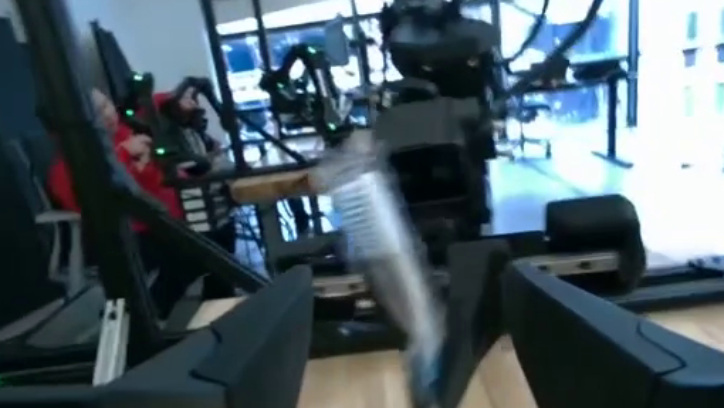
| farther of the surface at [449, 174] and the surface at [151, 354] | the surface at [151, 354] |
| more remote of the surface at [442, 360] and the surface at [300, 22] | the surface at [300, 22] |
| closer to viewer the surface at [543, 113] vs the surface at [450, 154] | the surface at [450, 154] |
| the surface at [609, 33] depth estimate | 406.3 centimetres |
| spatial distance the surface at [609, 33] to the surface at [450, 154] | 465.9 centimetres |
